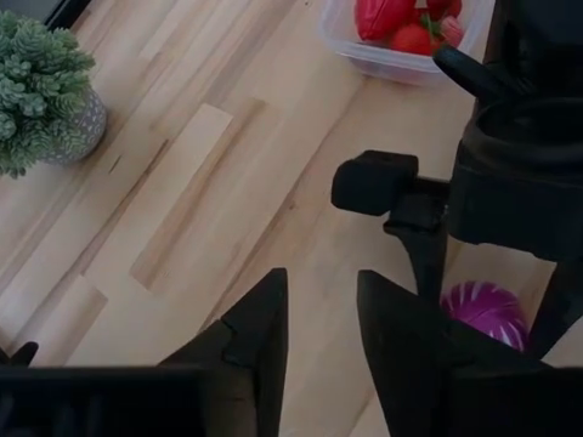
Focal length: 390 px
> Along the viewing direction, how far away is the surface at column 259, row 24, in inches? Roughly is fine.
16 in
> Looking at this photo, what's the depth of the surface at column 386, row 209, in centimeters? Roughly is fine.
23 cm
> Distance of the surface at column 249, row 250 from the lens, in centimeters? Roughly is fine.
33 cm
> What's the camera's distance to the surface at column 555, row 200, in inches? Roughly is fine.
6 in
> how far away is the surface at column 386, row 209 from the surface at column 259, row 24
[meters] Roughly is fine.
0.27 m
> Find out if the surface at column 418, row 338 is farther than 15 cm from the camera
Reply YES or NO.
NO
